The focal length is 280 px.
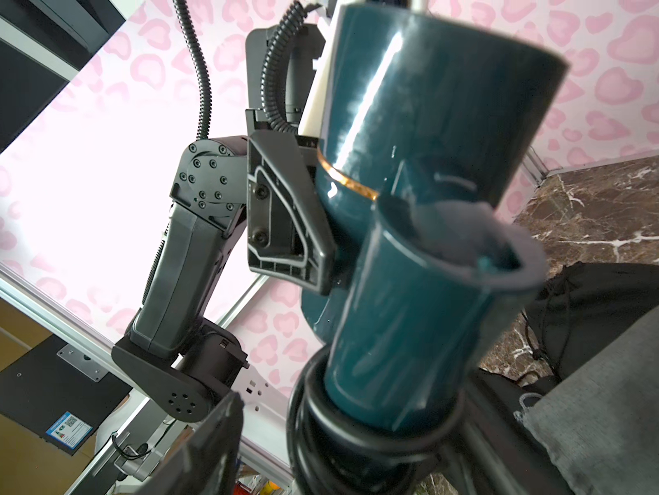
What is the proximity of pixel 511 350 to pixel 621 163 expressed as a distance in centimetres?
43.3

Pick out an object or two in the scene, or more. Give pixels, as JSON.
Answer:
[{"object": "coiled black cord", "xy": [335, 428]}]

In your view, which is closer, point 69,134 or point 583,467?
point 583,467

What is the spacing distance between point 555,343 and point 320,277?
427 mm

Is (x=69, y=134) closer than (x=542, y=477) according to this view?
No

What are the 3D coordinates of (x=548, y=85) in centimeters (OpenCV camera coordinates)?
(5.1, -3.5, 6.1)

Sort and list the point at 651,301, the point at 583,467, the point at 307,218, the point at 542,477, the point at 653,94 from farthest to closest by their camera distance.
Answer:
the point at 653,94, the point at 651,301, the point at 583,467, the point at 307,218, the point at 542,477

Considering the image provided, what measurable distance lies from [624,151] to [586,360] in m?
0.511

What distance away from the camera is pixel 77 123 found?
0.612 meters

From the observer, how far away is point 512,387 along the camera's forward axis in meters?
0.357

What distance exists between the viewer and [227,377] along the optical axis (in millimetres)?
366

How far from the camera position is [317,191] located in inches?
4.04

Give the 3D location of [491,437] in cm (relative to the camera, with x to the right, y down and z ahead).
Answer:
(4.3, 4.7, 7.0)

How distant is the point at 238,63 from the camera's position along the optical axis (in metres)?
0.650

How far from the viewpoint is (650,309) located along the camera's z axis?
0.283m

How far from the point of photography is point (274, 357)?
714 millimetres

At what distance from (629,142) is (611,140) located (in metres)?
0.030

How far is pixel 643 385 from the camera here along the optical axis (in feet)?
0.802
